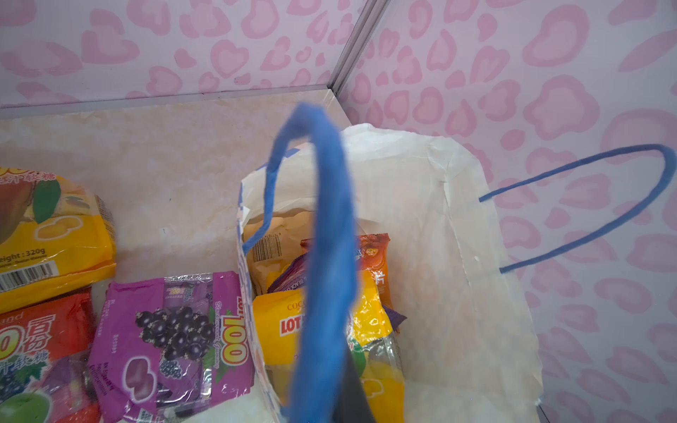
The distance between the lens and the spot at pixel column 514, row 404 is 20.0 cm.
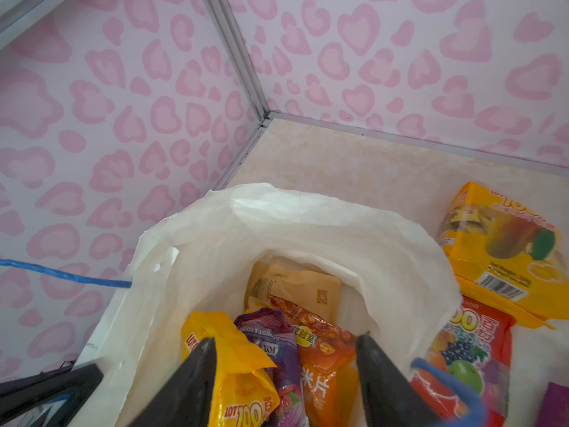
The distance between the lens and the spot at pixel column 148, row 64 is 45.3 cm.
